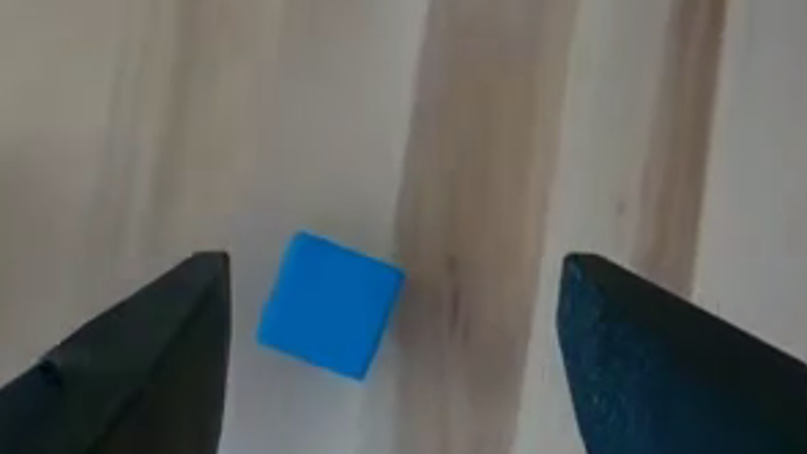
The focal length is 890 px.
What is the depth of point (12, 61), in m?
0.266
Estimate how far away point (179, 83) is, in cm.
26.5
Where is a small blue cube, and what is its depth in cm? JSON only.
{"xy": [326, 315], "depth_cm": 22.8}
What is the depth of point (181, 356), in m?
0.077
